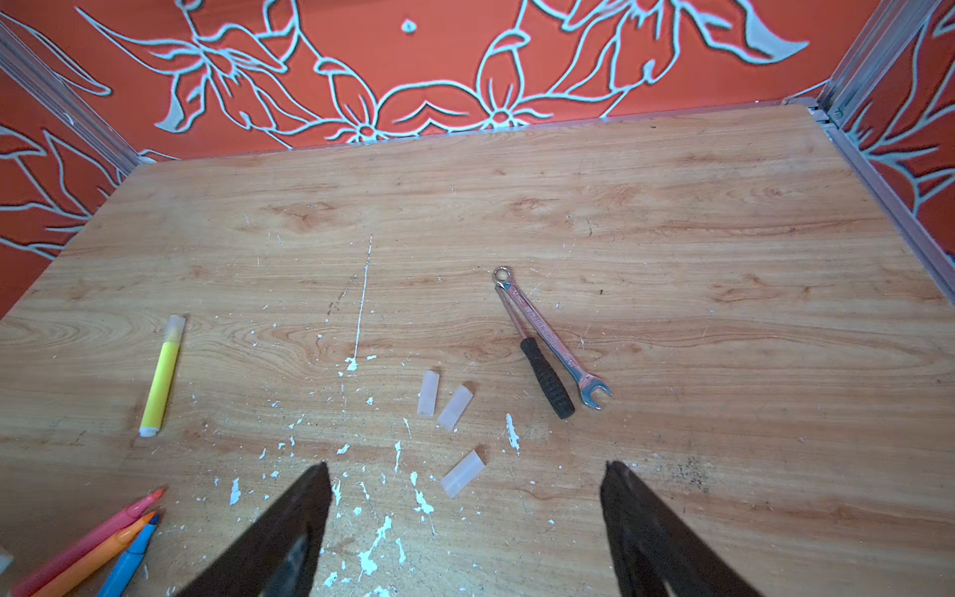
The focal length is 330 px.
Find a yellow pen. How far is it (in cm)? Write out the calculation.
Position in the image: (160, 374)
Edge pixels: (148, 436), (179, 315)
Apparent size = sqrt((179 - 148)^2 + (436 - 315)^2) = 125 px
Real size ≈ 13.9 cm
Distance from the camera = focal length * real size / apparent size = 330 * 13.9 / 125 = 36.7 cm
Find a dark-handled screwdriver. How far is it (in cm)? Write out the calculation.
Position in the image: (548, 379)
Edge pixels: (507, 311), (570, 416)
Apparent size = sqrt((570 - 507)^2 + (416 - 311)^2) = 122 px
Real size ≈ 11.5 cm
Distance from the camera = focal length * real size / apparent size = 330 * 11.5 / 122 = 31.1 cm
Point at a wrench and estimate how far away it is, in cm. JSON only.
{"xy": [553, 337], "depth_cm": 32.6}
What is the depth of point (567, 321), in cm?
33.6
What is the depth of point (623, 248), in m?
0.372
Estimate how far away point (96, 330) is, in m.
0.436
